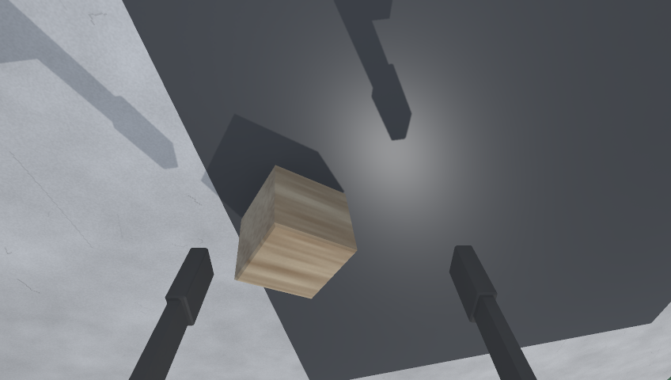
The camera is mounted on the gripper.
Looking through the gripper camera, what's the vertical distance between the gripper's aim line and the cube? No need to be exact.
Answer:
Around 0.01 meters up, I think.
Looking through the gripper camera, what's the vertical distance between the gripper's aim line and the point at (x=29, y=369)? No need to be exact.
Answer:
Around 0.12 meters down, I think.
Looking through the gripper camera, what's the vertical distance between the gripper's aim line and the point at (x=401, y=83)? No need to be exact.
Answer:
Around 0.05 meters up, I think.
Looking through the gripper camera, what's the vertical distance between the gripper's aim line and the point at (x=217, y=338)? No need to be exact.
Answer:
Around 0.11 meters down, I think.
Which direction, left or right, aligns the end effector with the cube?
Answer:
For the cube, it's left.
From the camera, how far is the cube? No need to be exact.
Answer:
Around 0.12 meters.
